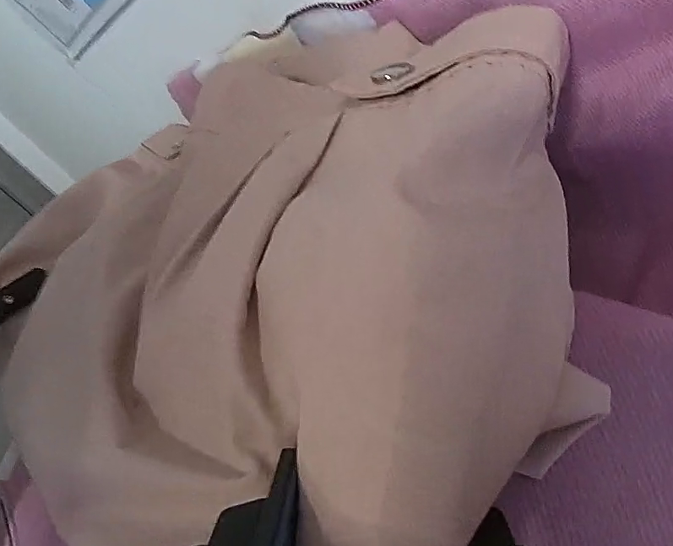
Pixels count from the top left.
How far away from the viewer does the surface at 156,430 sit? 0.157 m
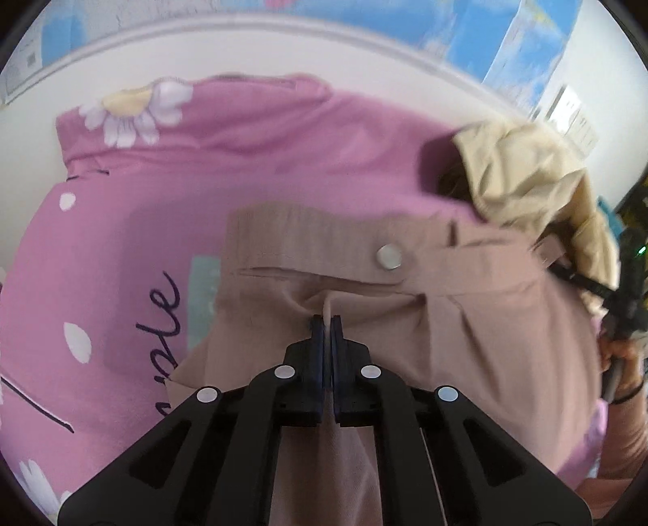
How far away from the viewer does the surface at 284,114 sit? 0.245 m
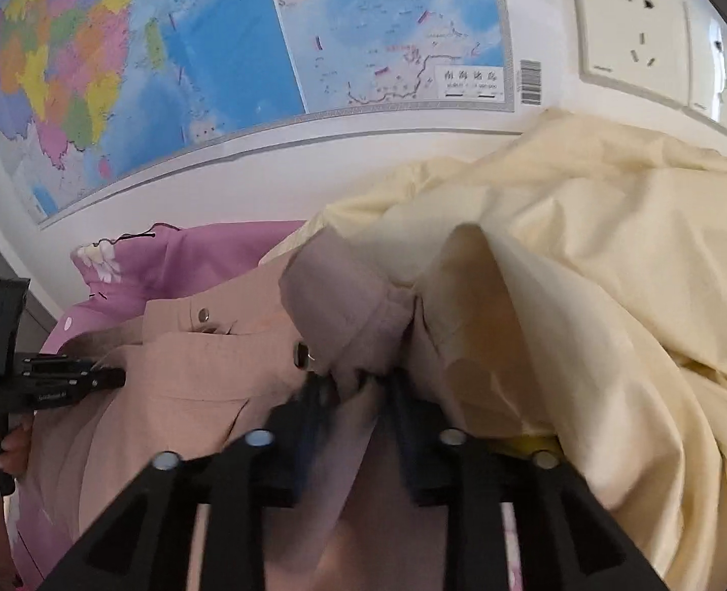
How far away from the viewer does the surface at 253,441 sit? 0.069 m
